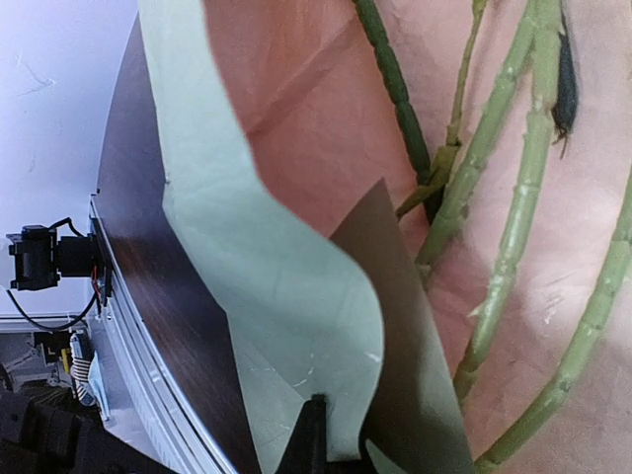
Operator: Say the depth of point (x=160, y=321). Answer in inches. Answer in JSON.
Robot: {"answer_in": 9.0}
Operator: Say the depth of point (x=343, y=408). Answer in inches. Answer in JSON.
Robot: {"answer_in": 3.4}
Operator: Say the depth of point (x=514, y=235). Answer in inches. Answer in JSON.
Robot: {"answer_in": 2.6}
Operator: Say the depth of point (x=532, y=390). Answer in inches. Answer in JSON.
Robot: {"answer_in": 2.4}
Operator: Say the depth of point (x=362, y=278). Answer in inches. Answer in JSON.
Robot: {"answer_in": 3.4}
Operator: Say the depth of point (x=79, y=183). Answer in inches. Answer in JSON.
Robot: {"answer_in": 21.6}
